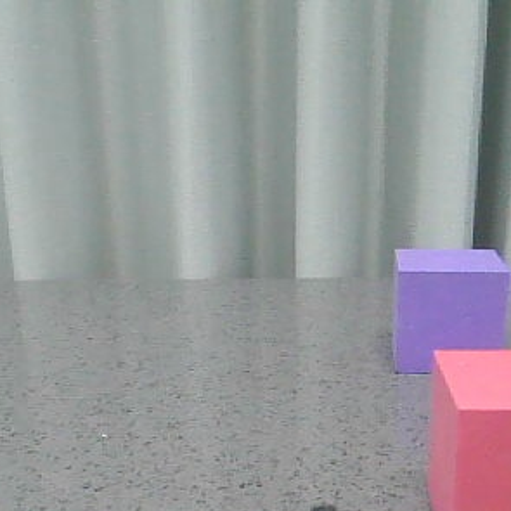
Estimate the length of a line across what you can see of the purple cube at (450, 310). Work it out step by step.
Physical size: about 6.1 cm
Edges: (395, 310), (506, 310)
Size in the image = 506 - 395 = 111 px
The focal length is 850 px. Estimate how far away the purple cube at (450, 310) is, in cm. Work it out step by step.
Depth = focal length * physical size / size in the image = 850 * 6.1 / 111 = 46.7 cm
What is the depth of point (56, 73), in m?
0.661
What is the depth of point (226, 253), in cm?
71.0
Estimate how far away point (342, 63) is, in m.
0.655
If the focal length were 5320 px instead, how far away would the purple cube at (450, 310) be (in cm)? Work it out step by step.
Depth = focal length * physical size / size in the image = 5320 * 6.1 / 111 = 292.4 cm
